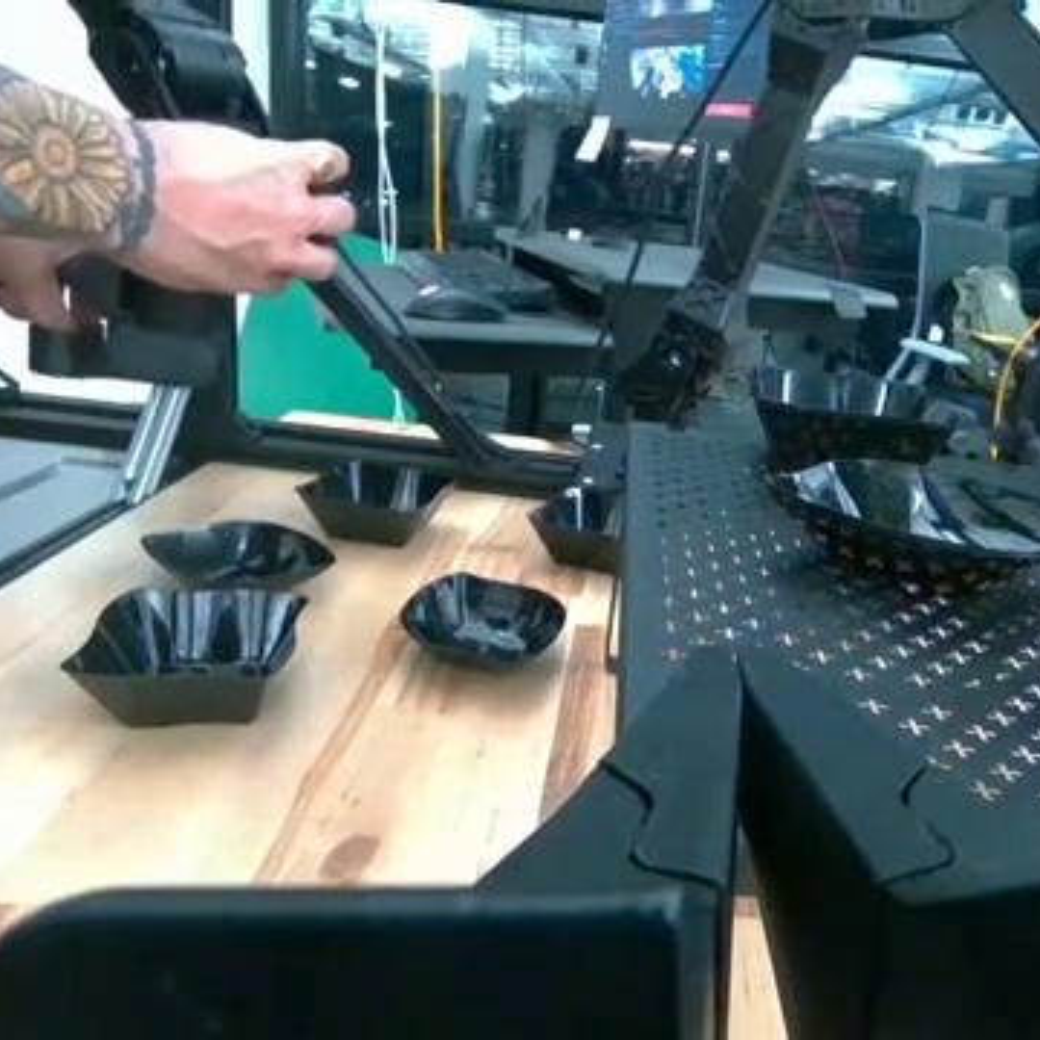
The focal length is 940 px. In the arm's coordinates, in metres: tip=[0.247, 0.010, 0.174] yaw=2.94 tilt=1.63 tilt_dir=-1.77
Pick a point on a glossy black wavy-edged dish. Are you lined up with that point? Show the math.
Glossy black wavy-edged dish: pixel (148, 648)
Spot straight below the gripper: below the image
Offset right in the image ≈ -0.234 m
Offset up in the image ≈ 0.302 m
Image right, in the arm's axes = (cos(yaw), sin(yaw)) = (cos(2.94), sin(2.94)) = (-0.980, 0.200)
Image up, in the arm's axes = (-sin(yaw), cos(yaw)) = (-0.200, -0.980)
Move = offset right × image right + offset up × image up = -0.234 × (-0.980, 0.200) + 0.302 × (-0.200, -0.980) = (0.169, -0.343) m
New position = tip + move = (0.247, 0.010) + (0.169, -0.343) = (0.416, -0.333) m
Length of the move = √(0.169² + (-0.343)²) = 0.382 m
Lined up (within 0.02 m)? 0.382 ≥ 0.02, so no
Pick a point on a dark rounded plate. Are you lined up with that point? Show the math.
Dark rounded plate: pixel (486, 622)
Spot straight below the gripper: below the image
Offset right in the image ≈ -0.086 m
Offset up in the image ≈ 0.369 m
Image right, in the arm's axes = (cos(yaw), sin(yaw)) = (cos(2.94), sin(2.94)) = (-0.980, 0.200)
Image up, in the arm's axes = (-sin(yaw), cos(yaw)) = (-0.200, -0.980)
Move = offset right × image right + offset up × image up = -0.086 × (-0.980, 0.200) + 0.369 × (-0.200, -0.980) = (0.010, -0.379) m
New position = tip + move = (0.247, 0.010) + (0.010, -0.379) = (0.257, -0.369) m
Length of the move = √(0.010² + (-0.379)²) = 0.379 m
Lined up (within 0.02 m)? 0.379 ≥ 0.02, so no
